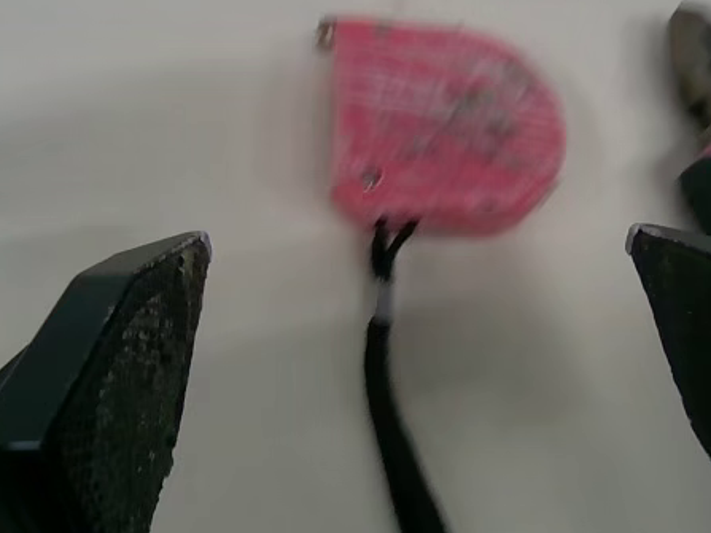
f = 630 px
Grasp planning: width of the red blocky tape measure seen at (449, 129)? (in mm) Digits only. 55
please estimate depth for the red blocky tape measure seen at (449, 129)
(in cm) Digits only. 14.7
